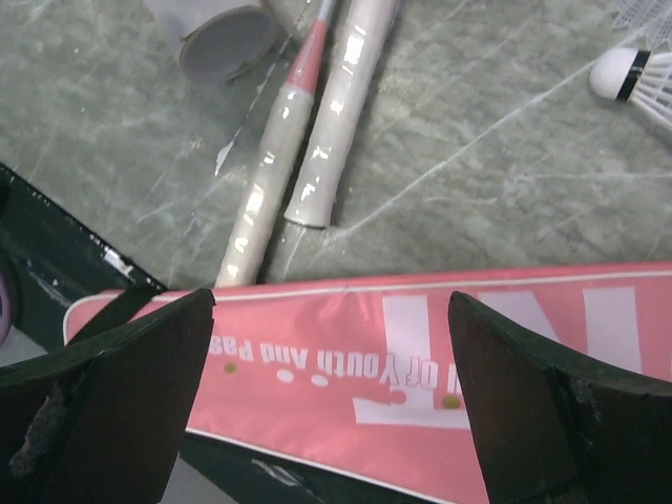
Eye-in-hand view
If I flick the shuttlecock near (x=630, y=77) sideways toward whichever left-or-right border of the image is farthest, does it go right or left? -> Left.
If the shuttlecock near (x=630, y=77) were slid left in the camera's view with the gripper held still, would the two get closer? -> Yes.
